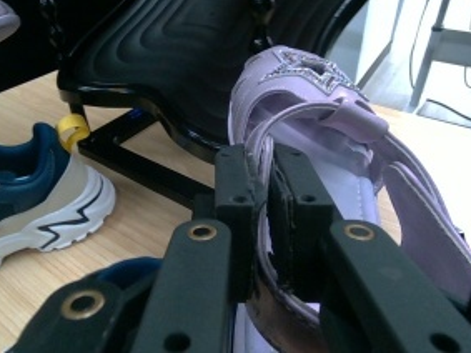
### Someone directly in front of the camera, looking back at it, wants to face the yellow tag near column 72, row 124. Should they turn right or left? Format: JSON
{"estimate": "right"}

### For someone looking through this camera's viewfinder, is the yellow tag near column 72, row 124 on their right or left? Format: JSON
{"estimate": "left"}

